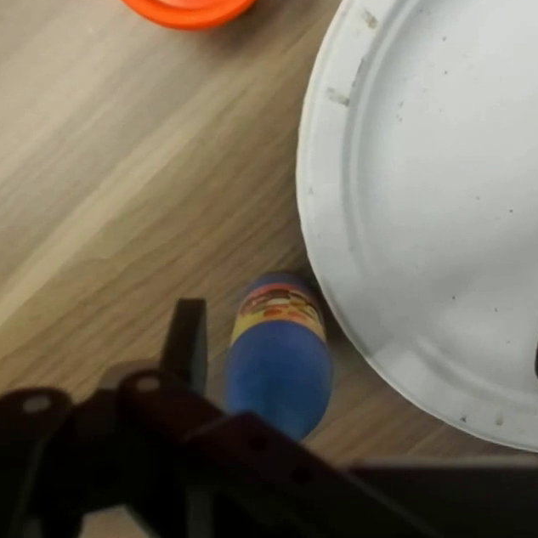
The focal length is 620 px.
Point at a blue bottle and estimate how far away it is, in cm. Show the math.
Position in the image: (279, 358)
Endpoints: (232, 344), (332, 365)
Apparent span = √((332 − 232)² + (365 − 344)²) = 102 px
Physical span ≈ 3.1 cm
Depth = focal length × physical span / apparent span = 620 × 3.1 / 102 = 18.8 cm
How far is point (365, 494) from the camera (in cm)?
7.8
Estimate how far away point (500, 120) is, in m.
0.223
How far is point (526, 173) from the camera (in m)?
0.227
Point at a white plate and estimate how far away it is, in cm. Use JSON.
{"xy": [532, 43], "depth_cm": 21.6}
